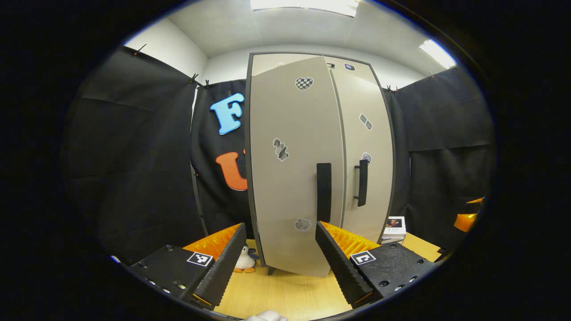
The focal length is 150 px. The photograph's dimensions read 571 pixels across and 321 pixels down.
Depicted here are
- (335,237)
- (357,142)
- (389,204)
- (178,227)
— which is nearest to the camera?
(335,237)

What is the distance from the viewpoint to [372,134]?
0.340m

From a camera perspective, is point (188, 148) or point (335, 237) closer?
point (335, 237)

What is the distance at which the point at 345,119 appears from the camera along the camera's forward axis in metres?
0.291

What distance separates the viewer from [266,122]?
361 millimetres

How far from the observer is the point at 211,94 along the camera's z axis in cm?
92.4

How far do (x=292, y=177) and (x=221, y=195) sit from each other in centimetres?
80.8

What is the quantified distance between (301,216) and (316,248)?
13.2 cm

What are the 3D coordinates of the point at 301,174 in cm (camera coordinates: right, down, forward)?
(3.6, 3.1, 33.3)

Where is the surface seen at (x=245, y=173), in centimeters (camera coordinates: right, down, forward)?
(-28.6, 8.9, 96.5)

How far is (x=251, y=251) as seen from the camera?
2.309 ft

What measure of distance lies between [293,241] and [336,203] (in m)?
0.193

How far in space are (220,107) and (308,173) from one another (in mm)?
969

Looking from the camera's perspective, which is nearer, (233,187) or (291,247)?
(291,247)

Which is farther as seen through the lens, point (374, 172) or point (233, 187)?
point (233, 187)

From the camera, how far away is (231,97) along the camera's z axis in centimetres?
94.3

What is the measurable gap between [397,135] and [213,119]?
1470 mm

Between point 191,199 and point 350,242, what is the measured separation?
1063 millimetres

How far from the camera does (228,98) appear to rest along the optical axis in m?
0.940

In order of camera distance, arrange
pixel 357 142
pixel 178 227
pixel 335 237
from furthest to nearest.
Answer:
pixel 178 227, pixel 357 142, pixel 335 237

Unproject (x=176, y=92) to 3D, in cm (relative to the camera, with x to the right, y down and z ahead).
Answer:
(-75.7, -54.8, 65.4)

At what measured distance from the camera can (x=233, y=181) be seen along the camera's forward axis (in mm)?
955

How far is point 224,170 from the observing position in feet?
3.103
